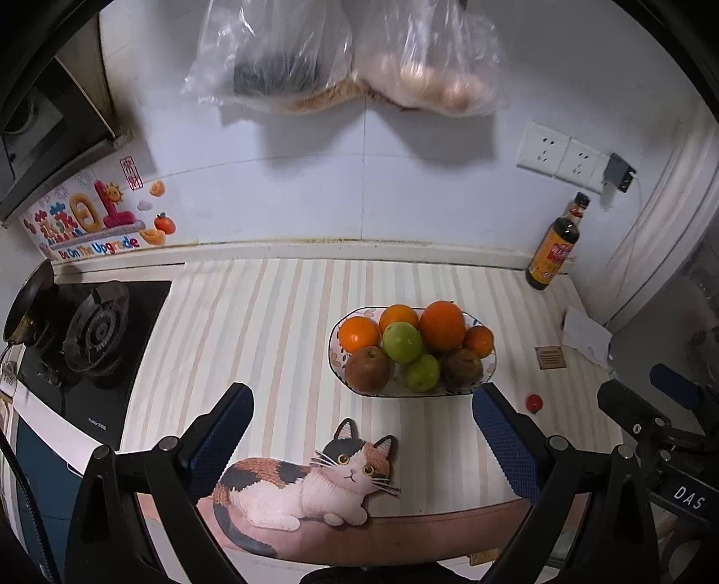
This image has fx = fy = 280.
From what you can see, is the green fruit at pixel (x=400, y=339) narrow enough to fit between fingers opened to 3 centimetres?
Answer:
Nope
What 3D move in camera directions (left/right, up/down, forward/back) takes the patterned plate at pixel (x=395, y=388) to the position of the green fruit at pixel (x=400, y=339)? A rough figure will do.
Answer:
Right: 0 centimetres; up: 8 centimetres; back: 4 centimetres
